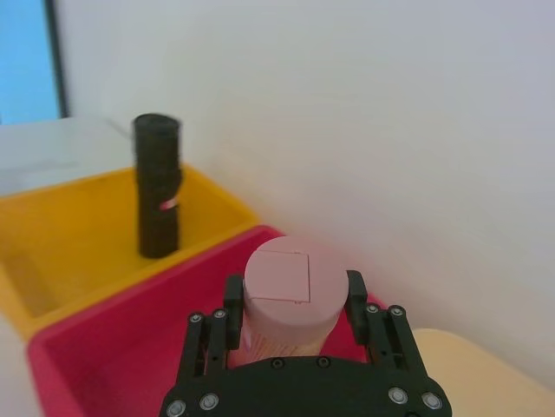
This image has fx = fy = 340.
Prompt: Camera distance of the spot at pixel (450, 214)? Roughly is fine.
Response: 10 in.

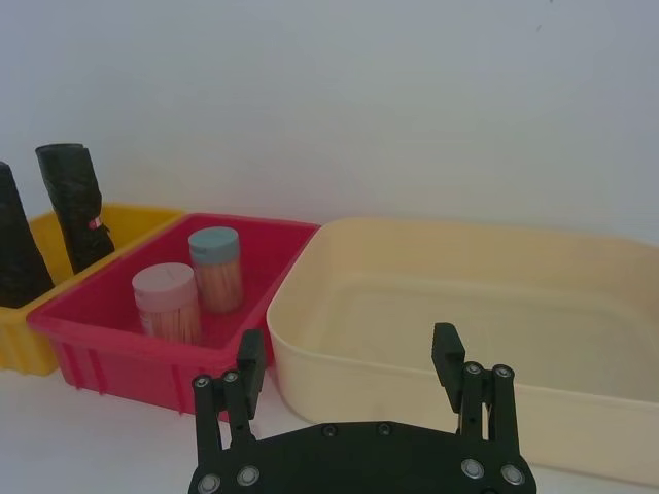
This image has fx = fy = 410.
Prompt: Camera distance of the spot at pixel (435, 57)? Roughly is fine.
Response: 15 in.

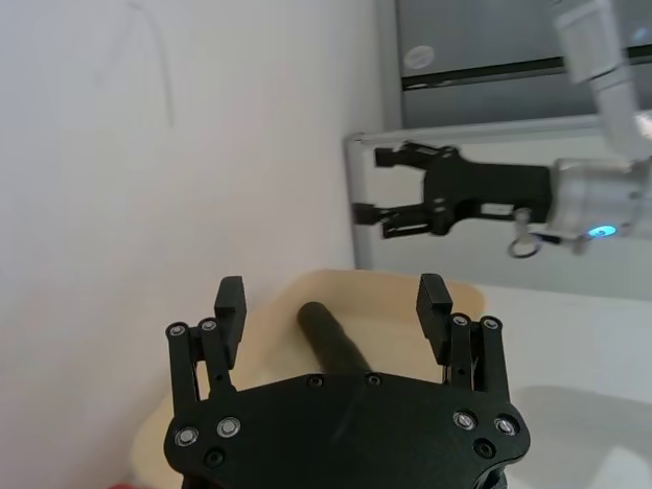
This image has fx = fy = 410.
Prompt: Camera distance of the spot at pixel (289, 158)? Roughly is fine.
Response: 25 in.

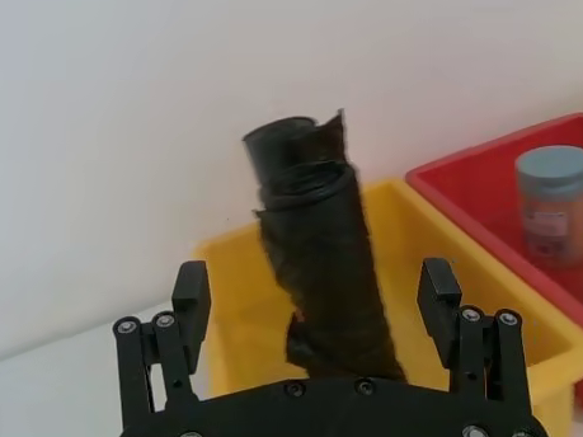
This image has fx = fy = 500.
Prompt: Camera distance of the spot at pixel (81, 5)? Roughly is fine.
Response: 13 in.

